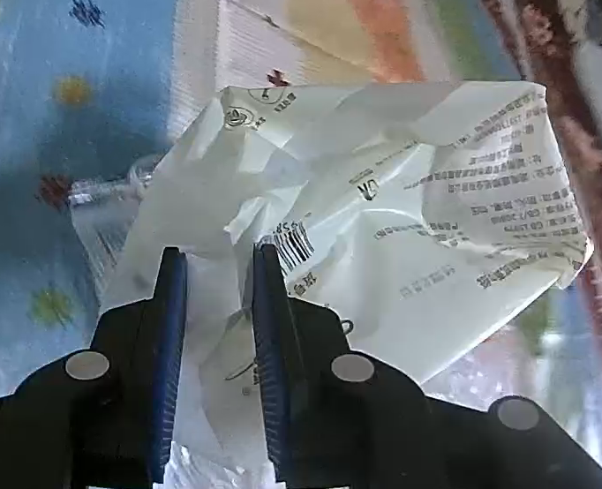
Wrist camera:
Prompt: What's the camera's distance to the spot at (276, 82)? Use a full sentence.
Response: Along the camera's viewing axis, the spot at (276, 82) is 0.373 m out.

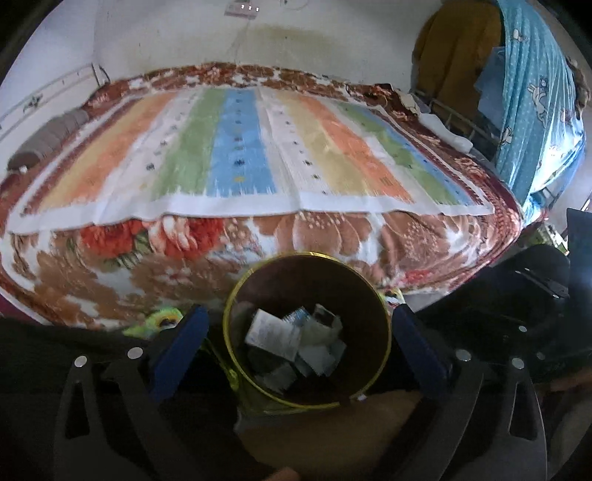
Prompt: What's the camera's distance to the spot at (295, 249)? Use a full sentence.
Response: Along the camera's viewing axis, the spot at (295, 249) is 0.363 m out.

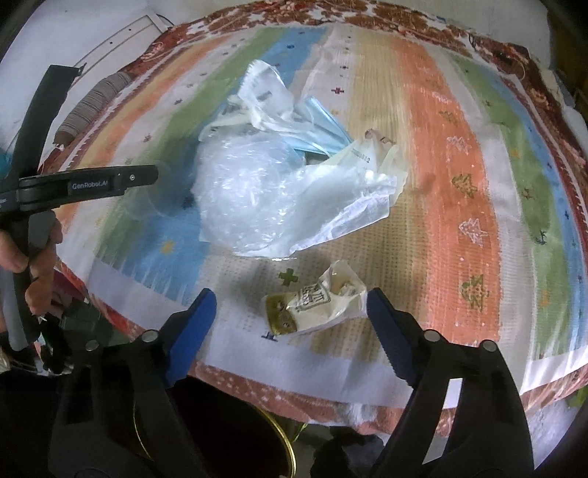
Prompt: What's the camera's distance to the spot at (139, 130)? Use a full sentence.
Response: Along the camera's viewing axis, the spot at (139, 130) is 0.357 m out.

